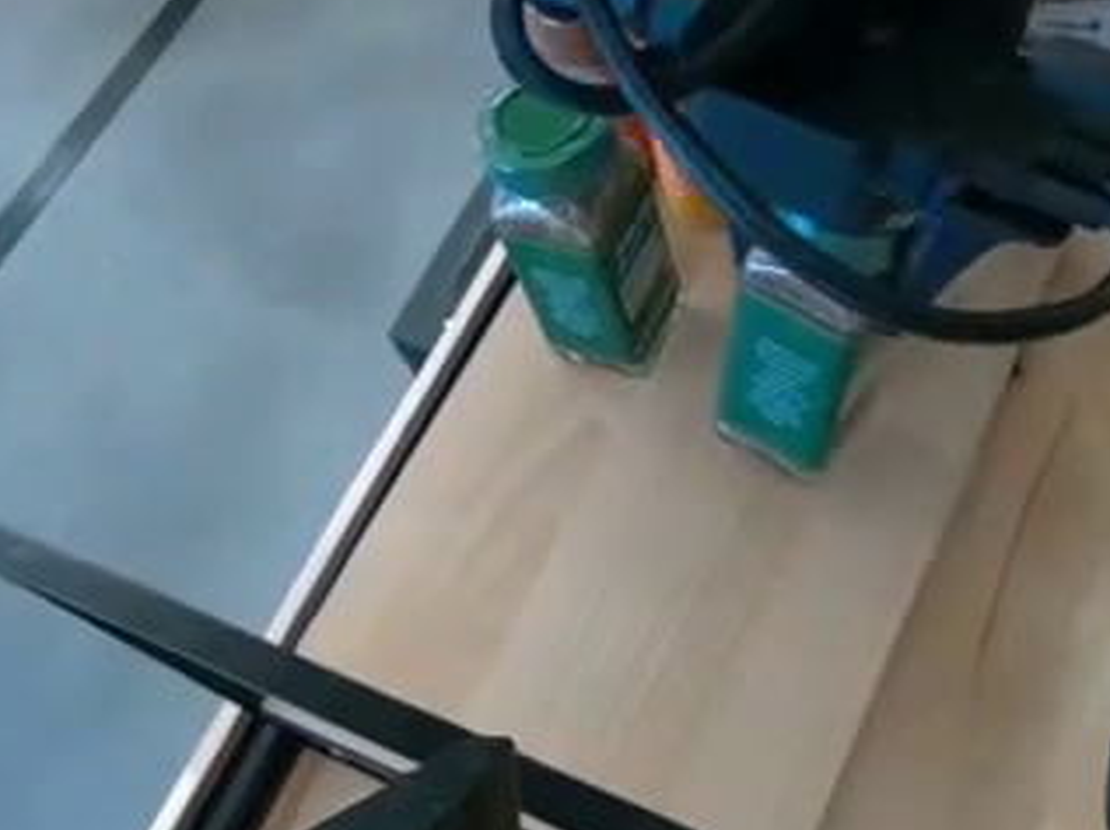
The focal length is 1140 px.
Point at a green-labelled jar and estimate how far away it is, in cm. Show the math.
Position in the image: (576, 208)
Edge pixels: (506, 249), (655, 208)
Apparent span = √((655 − 506)² + (249 − 208)²) = 155 px
Real span ≈ 5.2 cm
Depth = focal length × real span ÷ apparent span = 1140 × 5.2 ÷ 155 = 38.2 cm
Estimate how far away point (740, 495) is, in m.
0.40
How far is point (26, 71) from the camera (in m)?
2.04
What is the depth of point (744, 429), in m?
0.39
